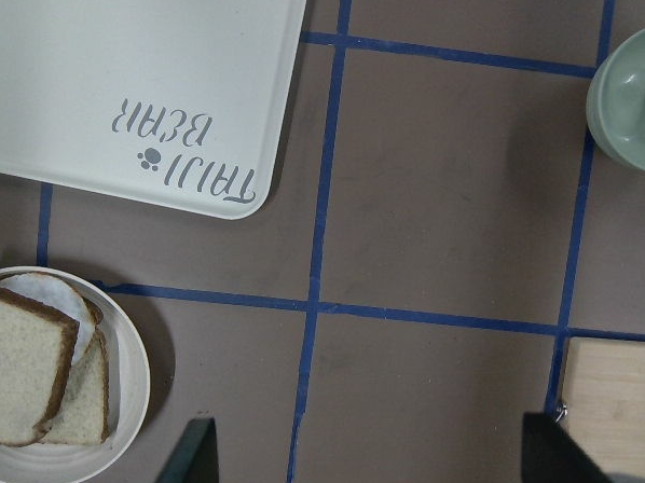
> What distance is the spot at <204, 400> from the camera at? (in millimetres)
469 millimetres.
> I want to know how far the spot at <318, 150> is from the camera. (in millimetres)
449 millimetres.
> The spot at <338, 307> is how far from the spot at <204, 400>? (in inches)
6.0 inches.
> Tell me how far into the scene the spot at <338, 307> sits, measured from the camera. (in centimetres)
46.3 centimetres.
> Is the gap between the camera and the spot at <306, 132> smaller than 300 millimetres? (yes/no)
No.
